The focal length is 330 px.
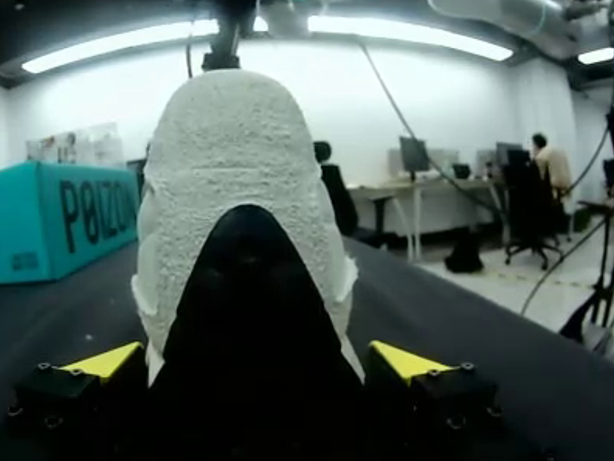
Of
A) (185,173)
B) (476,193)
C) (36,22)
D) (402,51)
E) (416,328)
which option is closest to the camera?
(185,173)

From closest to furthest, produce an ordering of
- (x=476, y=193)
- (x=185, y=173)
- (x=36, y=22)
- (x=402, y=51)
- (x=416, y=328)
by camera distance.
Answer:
(x=185, y=173) → (x=416, y=328) → (x=36, y=22) → (x=402, y=51) → (x=476, y=193)

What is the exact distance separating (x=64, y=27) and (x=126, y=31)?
0.77 metres

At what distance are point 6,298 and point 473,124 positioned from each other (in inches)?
181.87

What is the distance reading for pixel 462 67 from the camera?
12.199 ft

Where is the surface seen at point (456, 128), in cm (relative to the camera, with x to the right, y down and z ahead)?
(194.0, -128.2, 373.3)

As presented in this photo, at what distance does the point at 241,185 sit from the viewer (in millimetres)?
80

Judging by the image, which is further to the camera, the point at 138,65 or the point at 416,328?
the point at 138,65

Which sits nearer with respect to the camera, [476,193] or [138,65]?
[138,65]

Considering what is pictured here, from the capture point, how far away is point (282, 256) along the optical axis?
71 mm

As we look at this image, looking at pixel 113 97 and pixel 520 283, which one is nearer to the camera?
pixel 520 283

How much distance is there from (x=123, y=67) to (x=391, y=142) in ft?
10.11

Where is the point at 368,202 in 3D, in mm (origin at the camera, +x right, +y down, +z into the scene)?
(632, -284, 3323)

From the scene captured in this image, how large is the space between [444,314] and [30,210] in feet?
1.48

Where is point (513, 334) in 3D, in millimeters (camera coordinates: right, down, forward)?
(119, 56, 151)

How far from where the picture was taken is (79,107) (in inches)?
108.13

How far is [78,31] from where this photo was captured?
2183 mm

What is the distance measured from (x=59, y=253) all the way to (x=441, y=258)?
3.28 m

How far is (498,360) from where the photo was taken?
0.13 meters

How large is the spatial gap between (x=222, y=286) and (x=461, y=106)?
14.805 feet

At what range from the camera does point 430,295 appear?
22.6 cm

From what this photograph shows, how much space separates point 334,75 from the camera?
3.34m

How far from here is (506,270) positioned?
2477 mm
